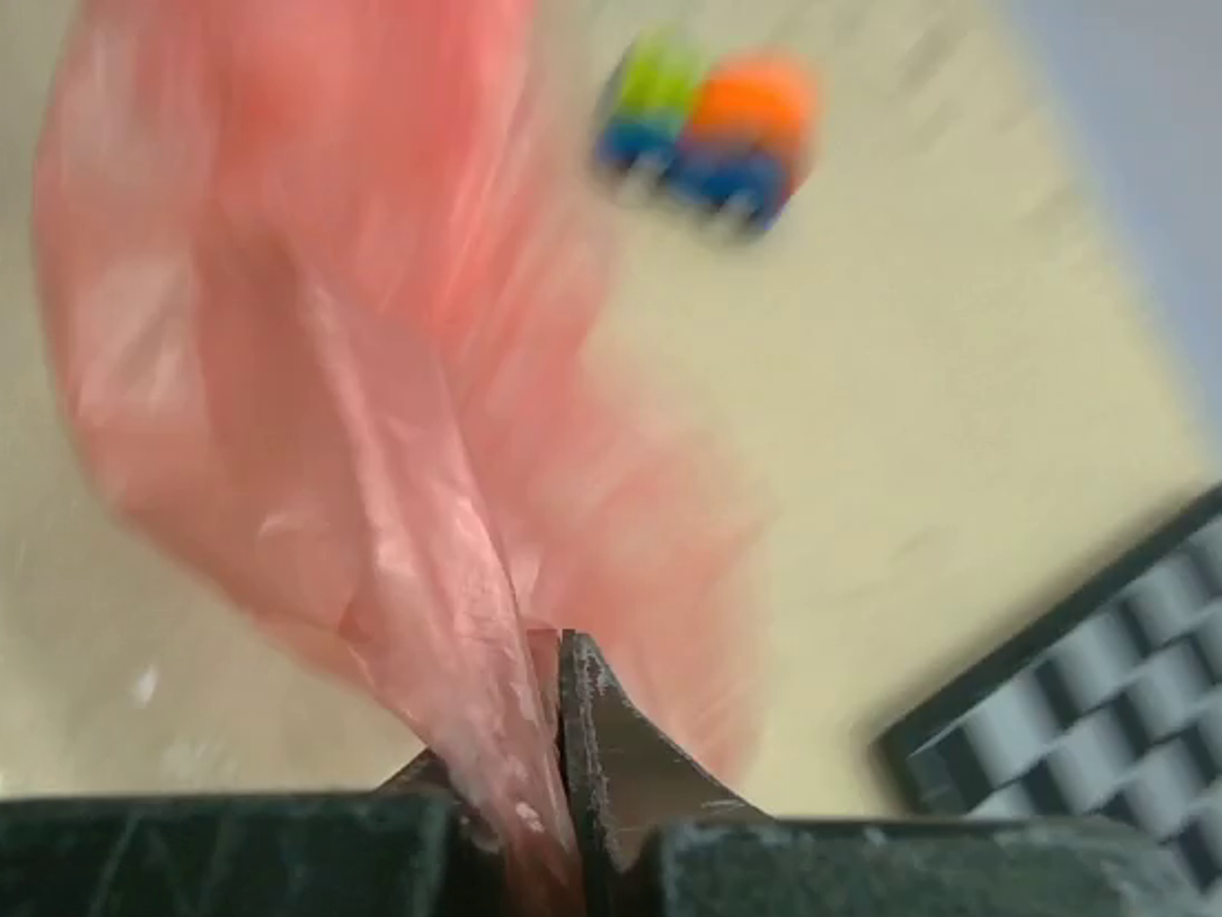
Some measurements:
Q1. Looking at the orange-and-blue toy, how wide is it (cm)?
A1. 6 centimetres.

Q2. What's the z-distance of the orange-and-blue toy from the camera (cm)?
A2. 38 centimetres.

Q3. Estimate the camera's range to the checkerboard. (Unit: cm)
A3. 40 centimetres.

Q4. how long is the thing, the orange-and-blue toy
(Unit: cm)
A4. 9 centimetres.

